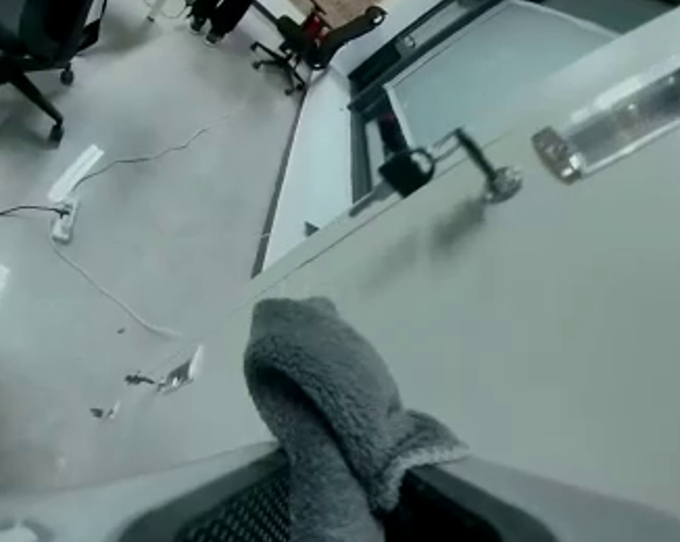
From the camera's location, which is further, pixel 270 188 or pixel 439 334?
pixel 270 188

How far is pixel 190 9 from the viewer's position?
2160 millimetres

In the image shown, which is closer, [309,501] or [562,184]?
[309,501]

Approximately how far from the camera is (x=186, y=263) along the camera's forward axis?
121.4cm

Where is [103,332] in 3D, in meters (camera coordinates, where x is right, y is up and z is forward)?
(-0.760, -0.189, 0.863)

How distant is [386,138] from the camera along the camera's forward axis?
93.98 inches

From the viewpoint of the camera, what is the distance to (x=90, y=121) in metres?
1.133

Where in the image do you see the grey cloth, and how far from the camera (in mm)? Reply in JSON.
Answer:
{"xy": [328, 470], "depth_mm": 79}

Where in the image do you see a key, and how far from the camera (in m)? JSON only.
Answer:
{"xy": [476, 153], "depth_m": 0.130}

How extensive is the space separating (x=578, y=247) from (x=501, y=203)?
45 mm

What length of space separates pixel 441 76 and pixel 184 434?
2.455 metres

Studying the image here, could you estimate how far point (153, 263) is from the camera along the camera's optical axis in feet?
3.630

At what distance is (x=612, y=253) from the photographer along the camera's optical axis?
8.9 centimetres

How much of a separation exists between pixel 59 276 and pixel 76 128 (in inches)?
28.05

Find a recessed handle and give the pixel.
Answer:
(639, 105)

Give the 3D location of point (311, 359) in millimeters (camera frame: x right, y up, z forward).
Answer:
(-8, -26, 91)

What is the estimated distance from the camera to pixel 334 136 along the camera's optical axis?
7.130 feet

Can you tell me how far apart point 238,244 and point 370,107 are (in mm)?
1924

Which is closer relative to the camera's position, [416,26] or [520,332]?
[520,332]

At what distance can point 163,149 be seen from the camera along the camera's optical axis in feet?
4.562
